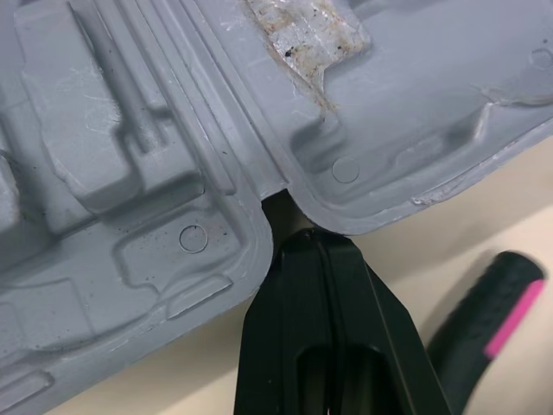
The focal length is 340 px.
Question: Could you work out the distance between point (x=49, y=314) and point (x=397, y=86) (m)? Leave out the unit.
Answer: 0.114

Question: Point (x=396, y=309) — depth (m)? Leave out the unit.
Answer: 0.065

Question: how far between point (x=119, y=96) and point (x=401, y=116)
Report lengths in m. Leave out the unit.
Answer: 0.079

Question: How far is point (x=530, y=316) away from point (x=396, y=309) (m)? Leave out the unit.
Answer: 0.064

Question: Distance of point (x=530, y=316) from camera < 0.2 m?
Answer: yes

